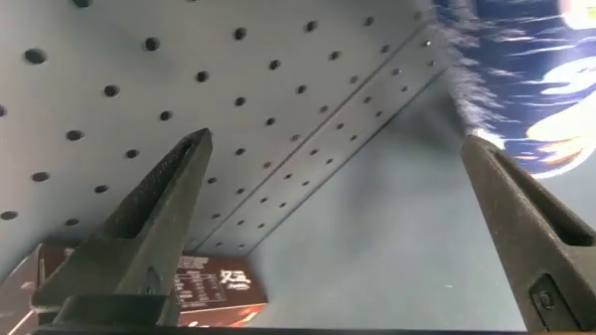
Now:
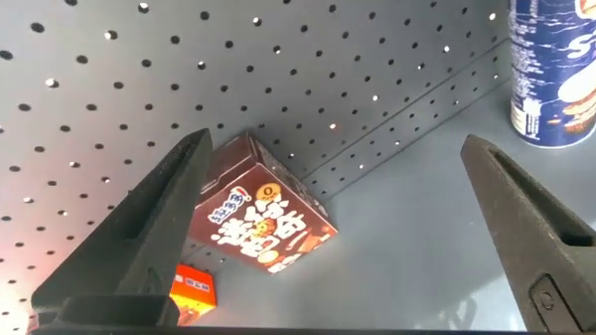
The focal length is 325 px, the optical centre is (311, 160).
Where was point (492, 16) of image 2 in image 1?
out of view
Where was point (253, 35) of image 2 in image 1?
out of view
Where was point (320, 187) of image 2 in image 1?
[231, 245]
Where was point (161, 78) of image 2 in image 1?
out of view
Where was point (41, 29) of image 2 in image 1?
out of view
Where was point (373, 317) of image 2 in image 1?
out of view
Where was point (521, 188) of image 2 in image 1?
on the gripper
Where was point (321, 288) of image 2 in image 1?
out of view
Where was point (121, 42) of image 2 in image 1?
out of view
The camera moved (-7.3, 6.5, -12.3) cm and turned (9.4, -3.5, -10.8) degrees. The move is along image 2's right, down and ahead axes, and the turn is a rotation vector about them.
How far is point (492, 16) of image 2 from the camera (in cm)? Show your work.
In image 1: out of view, so can't triangulate
Depth ≈ 29.5 cm
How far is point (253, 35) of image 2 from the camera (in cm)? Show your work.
In image 1: out of view, so can't triangulate
Depth ≈ 22.8 cm
